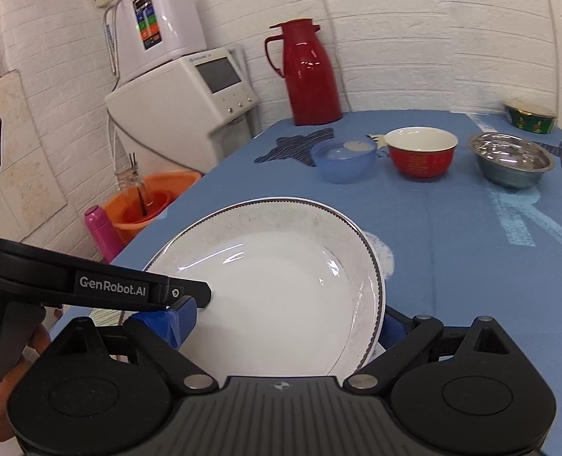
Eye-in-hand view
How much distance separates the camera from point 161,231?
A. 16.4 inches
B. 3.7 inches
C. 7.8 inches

A

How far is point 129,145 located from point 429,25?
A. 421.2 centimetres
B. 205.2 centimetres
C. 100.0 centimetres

C

